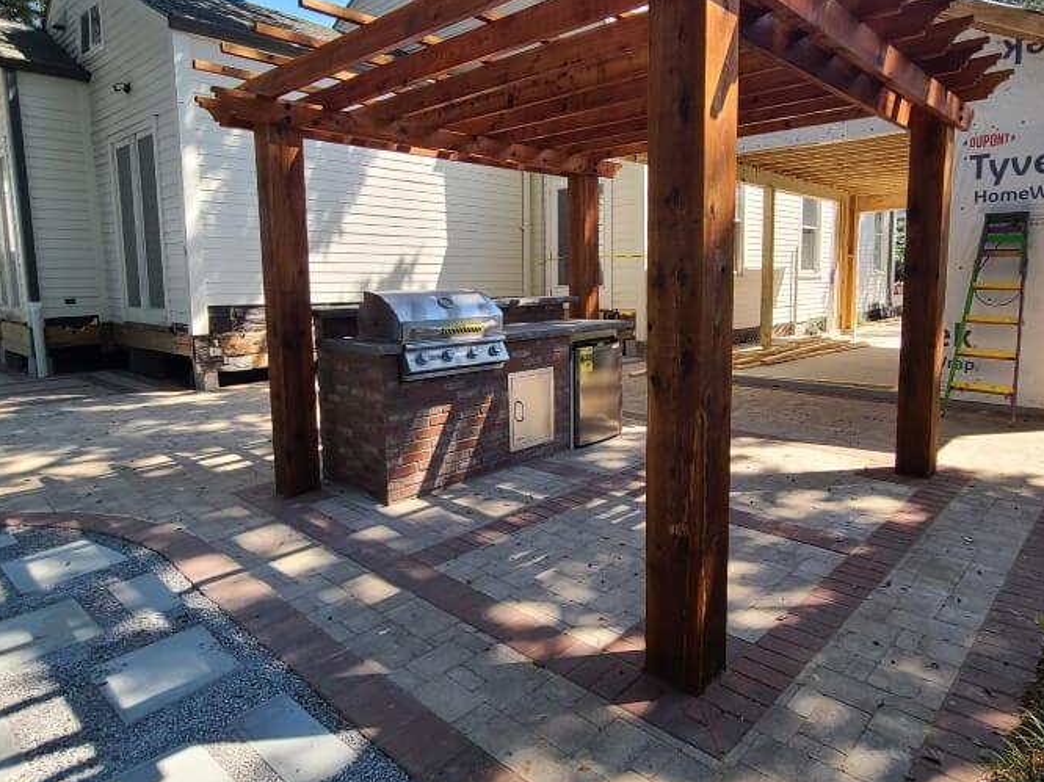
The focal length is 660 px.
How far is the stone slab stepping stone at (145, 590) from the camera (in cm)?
330.5
